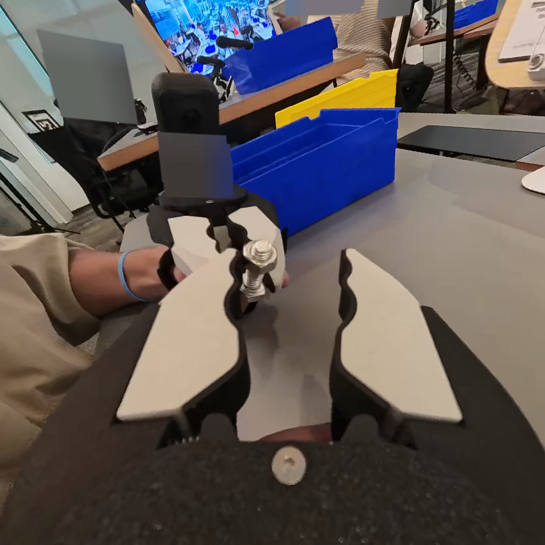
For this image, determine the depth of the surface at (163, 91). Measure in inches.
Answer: Approx. 7.7 in
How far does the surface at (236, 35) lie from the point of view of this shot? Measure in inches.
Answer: Approx. 127.2 in
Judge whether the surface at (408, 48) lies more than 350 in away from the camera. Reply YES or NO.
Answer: NO
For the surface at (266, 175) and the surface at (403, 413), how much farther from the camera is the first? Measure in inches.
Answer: Approx. 11.0 in
